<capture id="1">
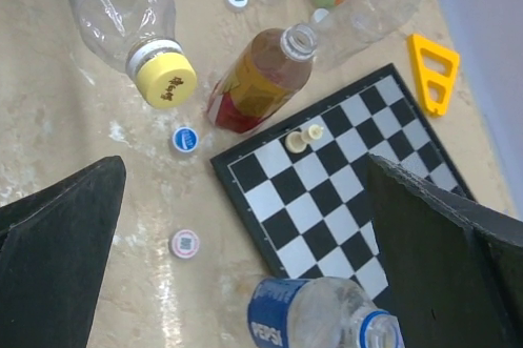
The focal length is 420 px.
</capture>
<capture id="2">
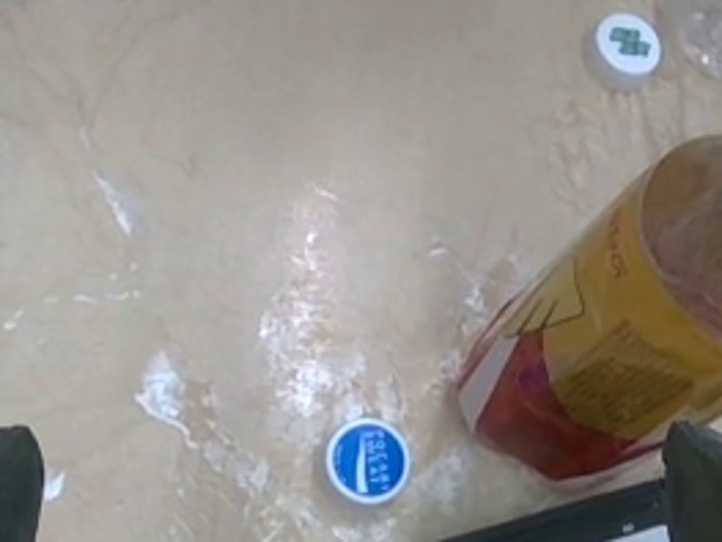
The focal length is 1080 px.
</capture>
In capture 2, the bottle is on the right.
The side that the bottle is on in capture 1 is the left.
